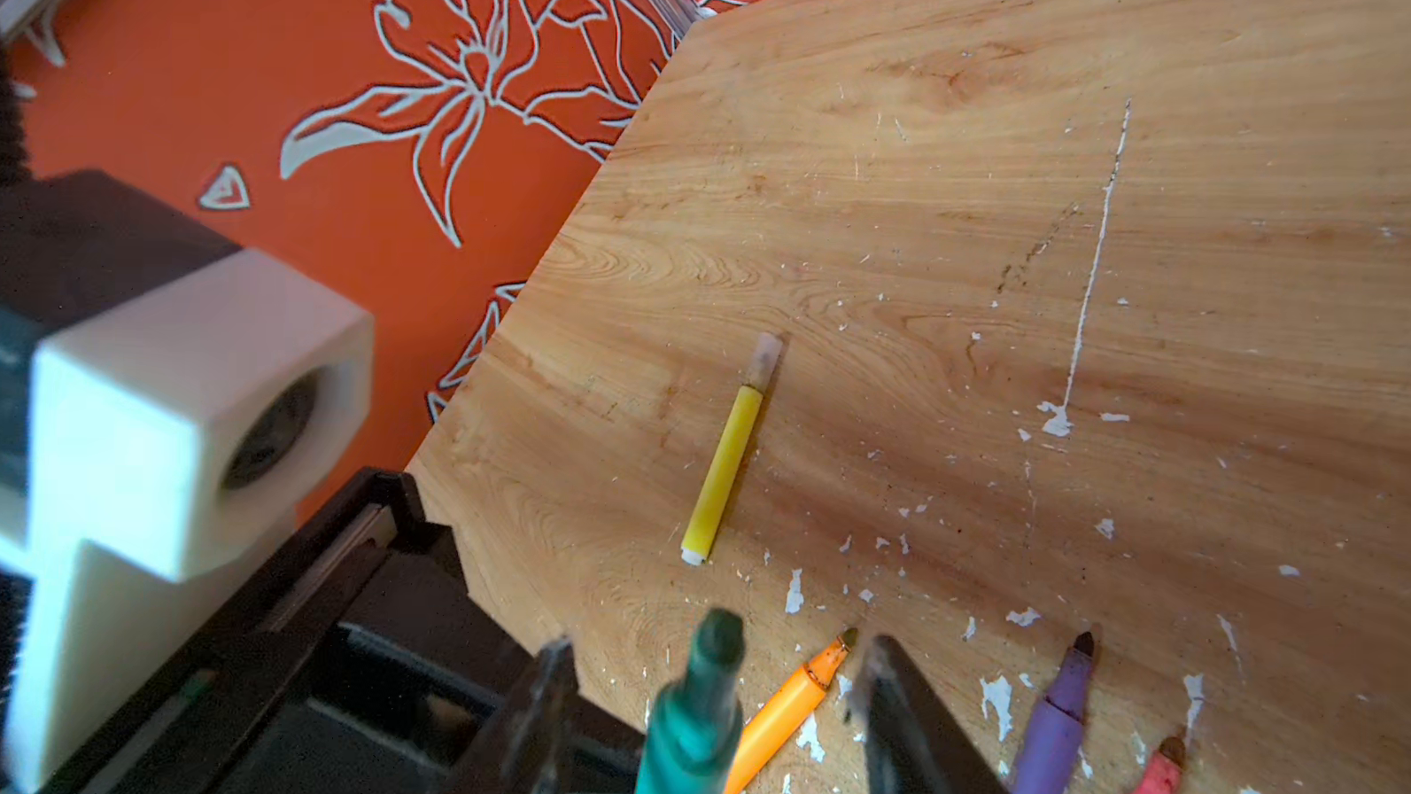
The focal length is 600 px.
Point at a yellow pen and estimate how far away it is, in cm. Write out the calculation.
Pixel: (724, 468)
Endpoints: (689, 564), (772, 335)
Size in pixels = √((772 − 689)² + (564 − 335)²) = 244 px
Actual size ≈ 13.5 cm
Distance = focal length × actual size ÷ size in pixels = 600 × 13.5 ÷ 244 = 33.2 cm
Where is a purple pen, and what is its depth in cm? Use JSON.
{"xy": [1049, 749], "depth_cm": 19.4}
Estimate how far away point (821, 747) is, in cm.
24.8
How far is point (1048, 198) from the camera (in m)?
0.31
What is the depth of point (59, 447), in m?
0.07
